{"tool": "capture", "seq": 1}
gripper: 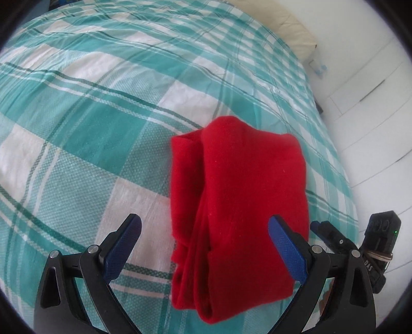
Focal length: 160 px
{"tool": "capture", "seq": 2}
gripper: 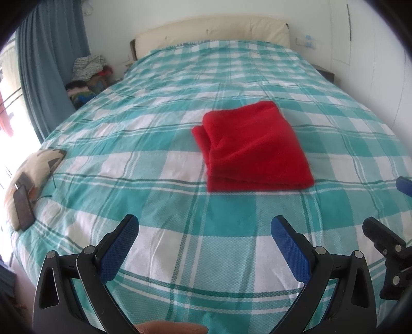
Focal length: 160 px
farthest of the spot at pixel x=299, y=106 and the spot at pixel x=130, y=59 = the spot at pixel x=130, y=59
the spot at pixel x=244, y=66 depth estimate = 85.6 centimetres
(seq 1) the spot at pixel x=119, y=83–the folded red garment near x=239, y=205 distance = 20.9 centimetres
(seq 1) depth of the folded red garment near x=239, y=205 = 14.8 centimetres
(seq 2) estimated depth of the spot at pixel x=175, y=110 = 45.1 centimetres
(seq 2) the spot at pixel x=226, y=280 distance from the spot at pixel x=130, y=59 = 221.3 centimetres
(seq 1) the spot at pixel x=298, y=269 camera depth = 6.0 centimetres
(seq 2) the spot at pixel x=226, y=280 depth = 15.5 centimetres
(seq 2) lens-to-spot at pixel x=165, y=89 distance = 68.5 centimetres
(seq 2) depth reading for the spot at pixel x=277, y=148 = 24.3 centimetres
